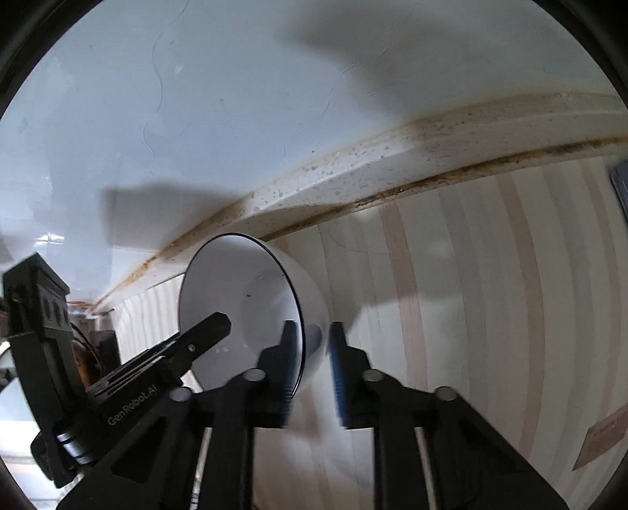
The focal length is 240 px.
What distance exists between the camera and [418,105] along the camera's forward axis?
0.268 ft

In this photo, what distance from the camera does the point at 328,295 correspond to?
0.158m

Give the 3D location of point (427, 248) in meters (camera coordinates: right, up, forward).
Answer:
(0.066, 0.010, 0.129)

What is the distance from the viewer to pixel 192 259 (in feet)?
0.498

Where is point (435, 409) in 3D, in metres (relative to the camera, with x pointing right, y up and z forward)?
(0.039, -0.045, 0.060)

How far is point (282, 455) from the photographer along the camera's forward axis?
0.551 ft

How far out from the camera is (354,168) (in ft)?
0.381

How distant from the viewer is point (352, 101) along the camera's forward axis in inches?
3.11

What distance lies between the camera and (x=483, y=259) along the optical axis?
0.368 feet

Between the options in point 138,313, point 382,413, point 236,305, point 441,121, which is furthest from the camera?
point 138,313

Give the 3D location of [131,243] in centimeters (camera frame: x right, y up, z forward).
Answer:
(-14.9, 1.9, 16.0)

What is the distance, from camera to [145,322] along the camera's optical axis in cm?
31.2

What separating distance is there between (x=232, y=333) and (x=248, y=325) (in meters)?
0.015

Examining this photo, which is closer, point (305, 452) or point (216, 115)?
point (216, 115)

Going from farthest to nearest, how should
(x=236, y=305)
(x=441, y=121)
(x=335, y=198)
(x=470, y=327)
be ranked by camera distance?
1. (x=236, y=305)
2. (x=335, y=198)
3. (x=470, y=327)
4. (x=441, y=121)

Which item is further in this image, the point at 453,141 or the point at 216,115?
the point at 453,141

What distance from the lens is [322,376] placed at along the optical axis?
15.6 centimetres

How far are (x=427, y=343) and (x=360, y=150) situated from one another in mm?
112

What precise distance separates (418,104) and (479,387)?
0.151 metres

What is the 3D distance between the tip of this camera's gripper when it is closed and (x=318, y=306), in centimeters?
1.5

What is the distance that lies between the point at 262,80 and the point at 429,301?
0.133 m

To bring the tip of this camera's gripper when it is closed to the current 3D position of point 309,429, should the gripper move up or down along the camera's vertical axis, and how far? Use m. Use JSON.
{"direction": "down", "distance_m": 0.089}

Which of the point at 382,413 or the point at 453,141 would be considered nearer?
the point at 382,413

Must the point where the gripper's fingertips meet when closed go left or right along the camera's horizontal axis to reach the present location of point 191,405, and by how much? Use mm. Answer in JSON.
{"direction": "left", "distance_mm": 40}

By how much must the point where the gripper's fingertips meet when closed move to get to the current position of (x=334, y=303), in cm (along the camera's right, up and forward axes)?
(1.3, 1.3, 2.7)

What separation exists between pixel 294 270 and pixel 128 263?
20.0cm

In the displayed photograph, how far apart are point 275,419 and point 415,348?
3.75 inches
